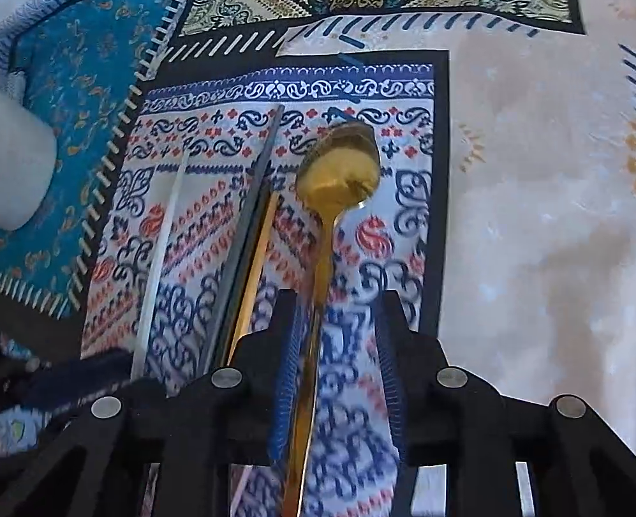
Compare the depth of the spot at x=389, y=277 and the spot at x=148, y=228; which is closer to the camera? Tell me briefly.
The spot at x=389, y=277 sits closer.
Depth estimate for the gold spoon at x=328, y=232, please. In inches, please. Tell me briefly.
I'd say 6.1 inches.
depth from camera for the spot at x=372, y=409
In inches, please. Tell me briefly.
Approximately 5.3 inches.
Check: the spot at x=161, y=291 nearer than 20 inches to camera?
yes
Does the spot at x=244, y=216 lie farther from the camera than the spot at x=229, y=38?
no
In this picture, how far from the camera is the spot at x=14, y=202? In inches, please. Tell me briefly.
Estimated at 7.8 inches.
Next, the distance between the gold spoon at x=328, y=232 and the spot at x=372, y=409. In inches, please. Tell me briefly.
They're about 2.7 inches apart.
